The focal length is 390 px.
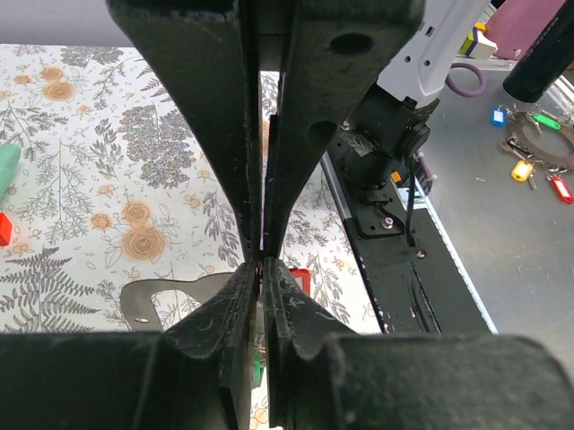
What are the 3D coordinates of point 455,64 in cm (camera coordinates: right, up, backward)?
(31.3, 28.3, -73.7)

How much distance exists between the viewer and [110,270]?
38.3 centimetres

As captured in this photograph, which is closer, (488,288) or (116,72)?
(488,288)

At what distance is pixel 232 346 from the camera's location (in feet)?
0.230

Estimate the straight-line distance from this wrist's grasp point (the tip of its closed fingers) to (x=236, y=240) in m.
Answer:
0.290

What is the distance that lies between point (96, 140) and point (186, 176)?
129mm

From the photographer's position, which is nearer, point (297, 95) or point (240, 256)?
point (297, 95)

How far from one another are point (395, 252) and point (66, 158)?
0.412 meters

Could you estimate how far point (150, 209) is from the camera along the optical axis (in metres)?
0.436

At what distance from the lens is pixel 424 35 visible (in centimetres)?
35.4

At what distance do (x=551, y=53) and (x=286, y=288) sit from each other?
2.526 feet

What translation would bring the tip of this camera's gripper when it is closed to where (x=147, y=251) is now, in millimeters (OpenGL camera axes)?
(-139, -19, -255)

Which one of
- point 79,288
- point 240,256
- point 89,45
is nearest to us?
point 79,288

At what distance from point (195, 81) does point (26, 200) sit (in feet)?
1.399

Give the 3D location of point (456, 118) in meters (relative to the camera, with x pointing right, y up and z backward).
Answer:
(0.281, 0.161, -0.658)

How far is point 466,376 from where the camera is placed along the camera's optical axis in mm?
32

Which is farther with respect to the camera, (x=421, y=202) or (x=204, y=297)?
(x=421, y=202)

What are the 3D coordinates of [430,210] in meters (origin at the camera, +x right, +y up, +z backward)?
(0.188, 0.006, -0.520)

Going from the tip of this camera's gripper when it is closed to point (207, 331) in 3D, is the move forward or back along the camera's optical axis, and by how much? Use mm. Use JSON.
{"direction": "back", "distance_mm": 72}

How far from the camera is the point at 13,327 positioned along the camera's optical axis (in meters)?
0.332

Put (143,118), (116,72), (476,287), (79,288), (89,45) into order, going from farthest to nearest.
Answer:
1. (89,45)
2. (116,72)
3. (143,118)
4. (476,287)
5. (79,288)

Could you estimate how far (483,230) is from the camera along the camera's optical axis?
0.519 metres

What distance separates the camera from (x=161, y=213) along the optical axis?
0.435 m

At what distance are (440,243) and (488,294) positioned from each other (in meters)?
0.078

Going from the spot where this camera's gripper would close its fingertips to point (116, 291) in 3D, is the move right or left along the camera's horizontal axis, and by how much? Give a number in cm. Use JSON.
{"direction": "left", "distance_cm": 15.9}

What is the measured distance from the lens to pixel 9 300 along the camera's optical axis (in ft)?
1.131

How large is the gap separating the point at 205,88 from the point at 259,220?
6.1 centimetres
